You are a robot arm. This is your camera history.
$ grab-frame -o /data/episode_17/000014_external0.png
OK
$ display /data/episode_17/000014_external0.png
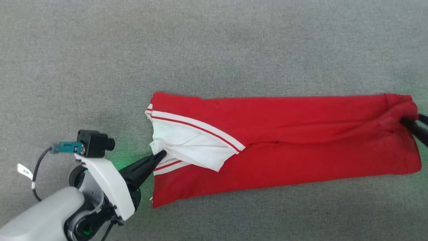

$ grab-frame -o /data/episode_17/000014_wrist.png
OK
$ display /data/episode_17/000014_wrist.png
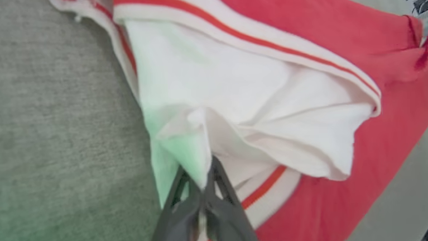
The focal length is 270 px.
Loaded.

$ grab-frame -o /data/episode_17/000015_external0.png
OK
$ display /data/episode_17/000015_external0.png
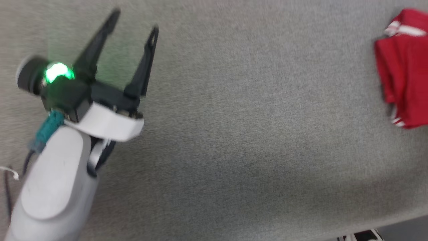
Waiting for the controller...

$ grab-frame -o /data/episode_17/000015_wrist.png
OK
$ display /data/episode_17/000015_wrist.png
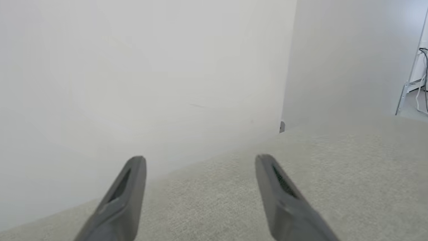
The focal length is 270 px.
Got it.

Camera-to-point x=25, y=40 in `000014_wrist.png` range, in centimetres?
9.8

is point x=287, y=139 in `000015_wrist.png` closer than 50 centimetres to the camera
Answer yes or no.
Yes

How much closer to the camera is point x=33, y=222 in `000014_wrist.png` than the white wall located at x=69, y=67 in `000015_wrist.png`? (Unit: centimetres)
26.1

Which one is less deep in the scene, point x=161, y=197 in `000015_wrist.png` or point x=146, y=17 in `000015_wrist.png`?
point x=161, y=197 in `000015_wrist.png`

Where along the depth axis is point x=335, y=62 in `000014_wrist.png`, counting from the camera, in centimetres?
19.5

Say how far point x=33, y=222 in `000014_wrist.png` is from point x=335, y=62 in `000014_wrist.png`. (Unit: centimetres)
19.5

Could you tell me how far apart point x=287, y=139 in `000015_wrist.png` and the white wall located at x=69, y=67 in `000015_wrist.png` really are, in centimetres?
30.5

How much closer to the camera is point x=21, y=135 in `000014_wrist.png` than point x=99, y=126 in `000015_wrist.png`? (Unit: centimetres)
30.9

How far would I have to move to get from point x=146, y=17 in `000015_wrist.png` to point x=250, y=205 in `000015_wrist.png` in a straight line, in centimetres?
29.5

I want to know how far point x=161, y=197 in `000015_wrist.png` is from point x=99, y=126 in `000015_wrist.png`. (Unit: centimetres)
19.1

